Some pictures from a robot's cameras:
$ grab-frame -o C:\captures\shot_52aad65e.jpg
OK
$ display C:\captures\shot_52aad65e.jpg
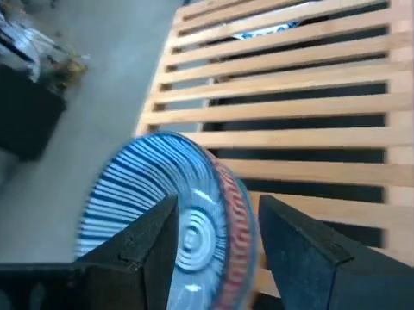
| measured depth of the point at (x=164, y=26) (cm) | 225 |
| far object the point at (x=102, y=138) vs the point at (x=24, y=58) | point at (x=24, y=58) |
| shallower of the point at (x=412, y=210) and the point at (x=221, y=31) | point at (x=412, y=210) |
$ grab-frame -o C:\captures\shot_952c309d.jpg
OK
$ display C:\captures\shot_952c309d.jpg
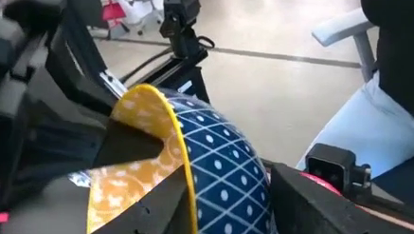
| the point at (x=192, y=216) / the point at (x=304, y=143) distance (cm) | 163 |
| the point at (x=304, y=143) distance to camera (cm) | 163 |
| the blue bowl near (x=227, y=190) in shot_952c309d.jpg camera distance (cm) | 9 |
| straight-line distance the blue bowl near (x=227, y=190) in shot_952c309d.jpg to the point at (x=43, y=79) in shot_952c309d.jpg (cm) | 11 |
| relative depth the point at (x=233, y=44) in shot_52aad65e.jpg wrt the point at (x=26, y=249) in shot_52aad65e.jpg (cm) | -166 |
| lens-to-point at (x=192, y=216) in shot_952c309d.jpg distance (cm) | 8 |
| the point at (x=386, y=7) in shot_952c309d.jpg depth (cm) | 55 |
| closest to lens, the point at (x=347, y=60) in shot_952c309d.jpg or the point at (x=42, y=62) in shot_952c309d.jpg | point at (x=42, y=62) in shot_952c309d.jpg |
